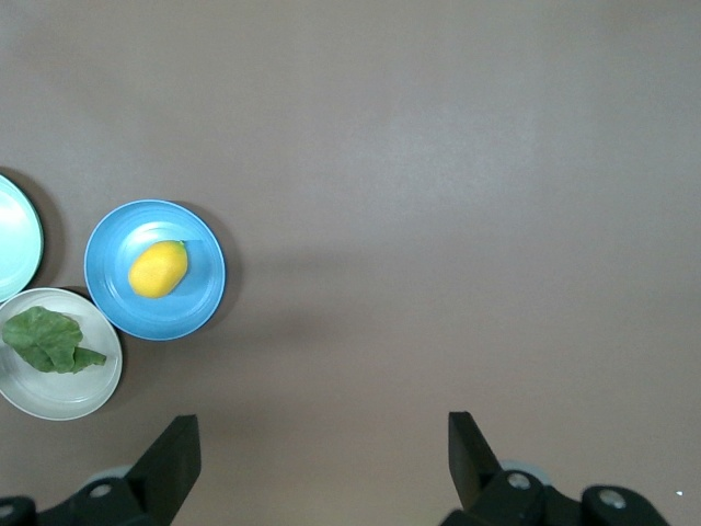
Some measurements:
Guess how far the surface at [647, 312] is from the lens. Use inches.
22.9 in, roughly.
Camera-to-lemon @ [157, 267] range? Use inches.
21.0 in or so.
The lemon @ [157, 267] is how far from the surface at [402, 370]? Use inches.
Best guess: 14.0 in.
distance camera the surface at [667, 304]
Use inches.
22.8 in.
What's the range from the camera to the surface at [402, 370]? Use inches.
The surface at [402, 370] sits about 23.7 in away.
